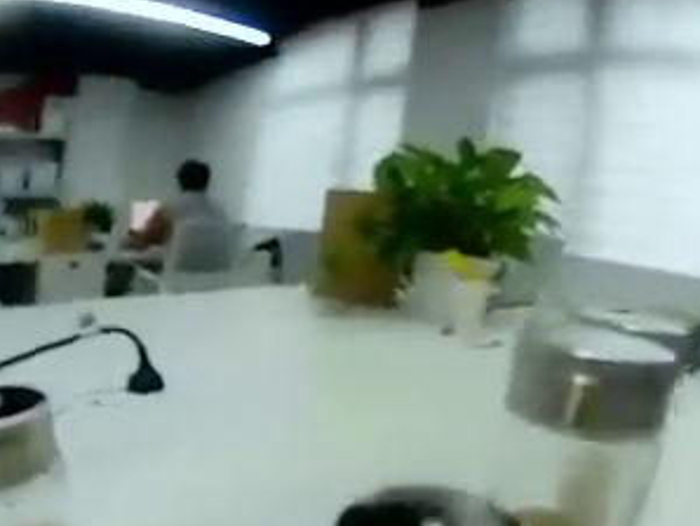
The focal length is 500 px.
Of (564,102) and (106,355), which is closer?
(106,355)

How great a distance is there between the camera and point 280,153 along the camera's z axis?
13.561 ft

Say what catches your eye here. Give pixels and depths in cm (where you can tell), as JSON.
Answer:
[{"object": "small shaker", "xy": [12, 520]}, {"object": "larger capped jar", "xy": [588, 419], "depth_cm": 12.2}, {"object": "potted plant", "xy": [454, 221], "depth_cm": 91.4}, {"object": "white table", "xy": [247, 414], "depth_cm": 38.8}]

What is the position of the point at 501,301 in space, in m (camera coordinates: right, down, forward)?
(0.394, 0.096, 1.237)

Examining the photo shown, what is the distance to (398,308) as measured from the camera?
3.514 feet

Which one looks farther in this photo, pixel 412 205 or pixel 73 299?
pixel 73 299

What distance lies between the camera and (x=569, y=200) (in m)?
2.37

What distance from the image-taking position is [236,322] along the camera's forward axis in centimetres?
79.3

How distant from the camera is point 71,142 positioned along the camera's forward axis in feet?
14.30

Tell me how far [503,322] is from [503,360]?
34.4cm

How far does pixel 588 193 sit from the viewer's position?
2292mm

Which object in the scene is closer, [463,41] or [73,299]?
[73,299]

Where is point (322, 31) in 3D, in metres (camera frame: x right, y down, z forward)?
(-0.288, -1.983, 3.870)

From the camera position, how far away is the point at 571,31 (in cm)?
237.5

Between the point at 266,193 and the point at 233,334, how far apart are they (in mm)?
3655

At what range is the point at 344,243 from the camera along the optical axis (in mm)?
1101

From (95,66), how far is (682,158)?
5.25 metres

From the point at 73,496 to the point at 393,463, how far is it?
0.693 feet
